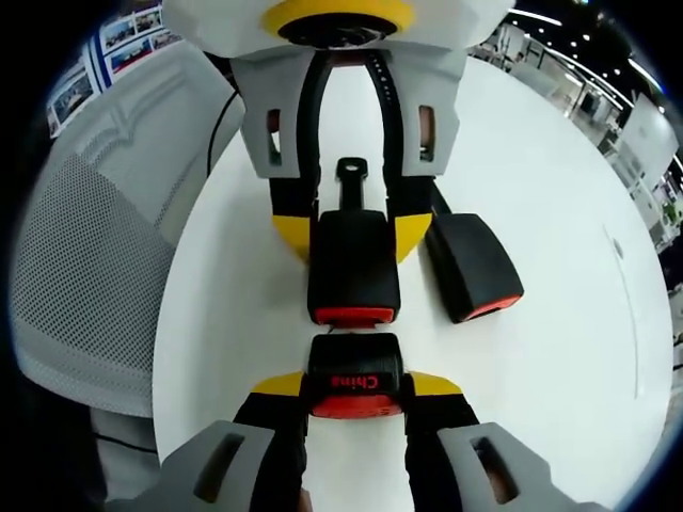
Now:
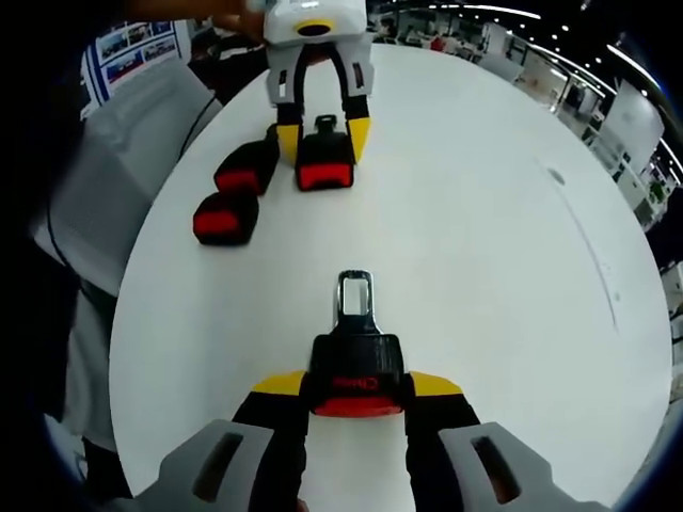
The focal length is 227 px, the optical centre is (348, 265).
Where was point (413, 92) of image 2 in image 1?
[489, 124]
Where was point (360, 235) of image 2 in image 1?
[498, 377]
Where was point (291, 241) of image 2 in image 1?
hidden
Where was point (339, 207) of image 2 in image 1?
[479, 340]
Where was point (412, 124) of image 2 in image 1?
[513, 185]
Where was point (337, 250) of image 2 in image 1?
[479, 400]
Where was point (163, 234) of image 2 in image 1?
[207, 350]
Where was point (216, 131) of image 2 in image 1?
hidden
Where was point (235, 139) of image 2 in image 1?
hidden
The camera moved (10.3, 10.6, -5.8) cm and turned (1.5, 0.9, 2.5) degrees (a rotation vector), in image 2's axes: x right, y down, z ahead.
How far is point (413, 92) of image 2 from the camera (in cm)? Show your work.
In image 1: (489, 124)
Lens distortion: too large to triangulate
Estimated depth: about 36.1 cm
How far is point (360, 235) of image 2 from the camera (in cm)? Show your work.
In image 1: (498, 377)
Lens distortion: too large to triangulate
Estimated depth: about 18.3 cm
